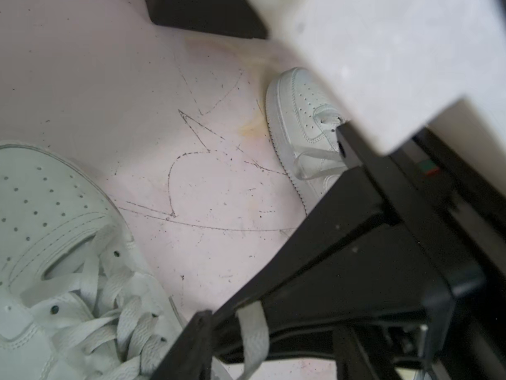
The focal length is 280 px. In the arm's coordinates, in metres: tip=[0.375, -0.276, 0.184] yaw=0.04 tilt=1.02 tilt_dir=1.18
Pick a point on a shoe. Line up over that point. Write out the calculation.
Shoe: at (52, 301)
Where the gripper would land: (273, 325)
Offset right in the image ≈ -0.067 m
Offset up in the image ≈ 0.008 m
Image right, in the arm's axes = (cos(yaw), sin(yaw)) = (cos(0.04), sin(0.04)) = (0.999, 0.040)
Image up, in the arm's axes = (-sin(yaw), cos(yaw)) = (-0.040, 0.999)
Move = offset right × image right + offset up × image up = -0.067 × (0.999, 0.040) + 0.008 × (-0.040, 0.999) = (-0.067, 0.005) m
Goal = tip + move = (0.375, -0.276) + (-0.067, 0.005) = (0.308, -0.271) m
Distance to move = √((-0.067)² + 0.005²) = 0.067 m
Lined up before moving (within 0.02 m)? 0.067 ≥ 0.02, so no
